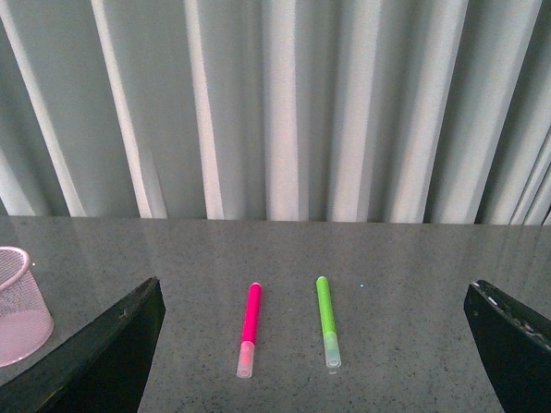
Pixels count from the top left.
- Tell me the distance between point 233,353 and point 70,298. Answer in m. Leave out the unit.
= 0.243
- What's the camera's distance to point 408,309? Answer in m. Leave out the unit.
= 0.462
- Under 0.9 m from the camera, point 290,209? Answer yes or no.
= Yes
- I need to know which of point 86,143 and point 520,48 is farther from the camera.
= point 86,143
- How far back from the lens is point 233,353? Answer in m. Leave out the unit.
= 0.405
- how far away is point 70,298 from the camera in this shot
Answer in m. Leave out the unit.
= 0.487
